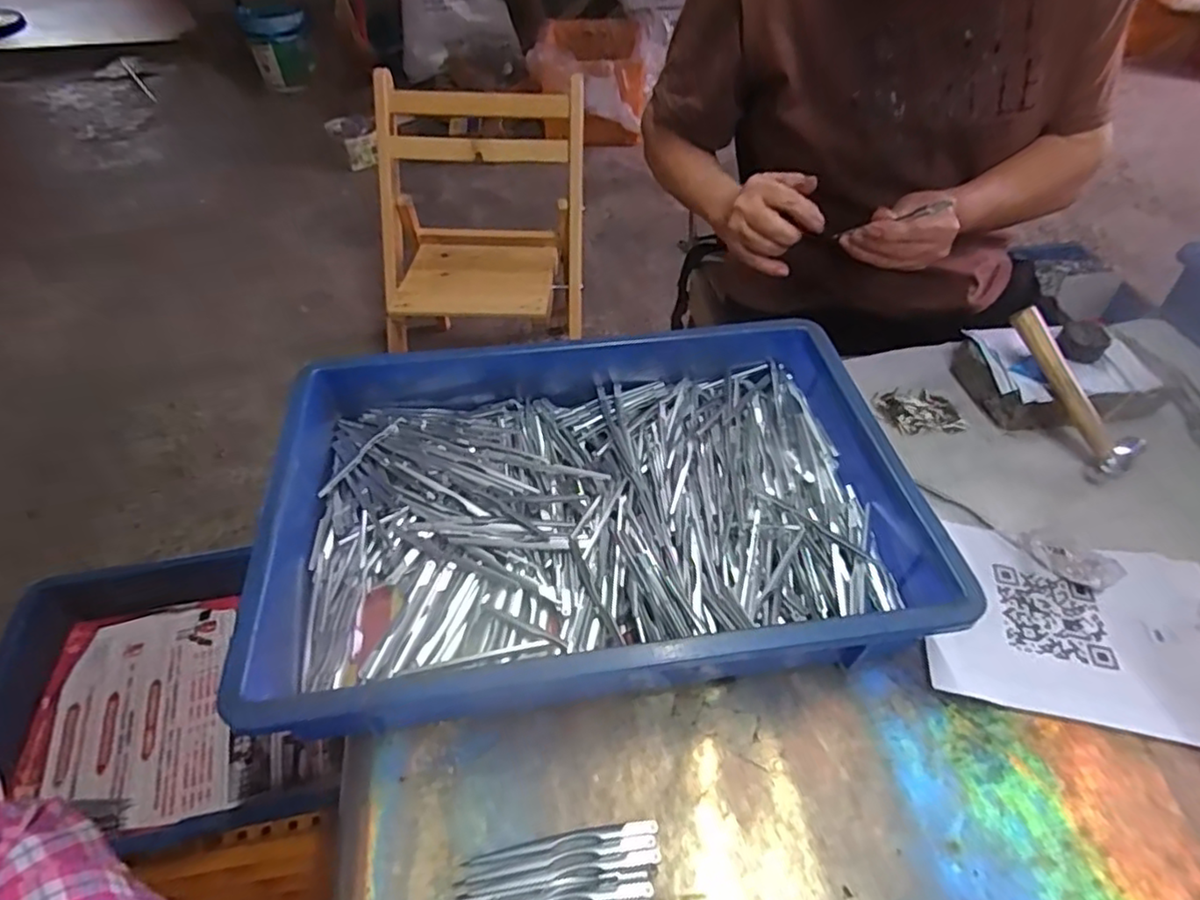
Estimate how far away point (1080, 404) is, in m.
0.537
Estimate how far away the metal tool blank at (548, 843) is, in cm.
36.3
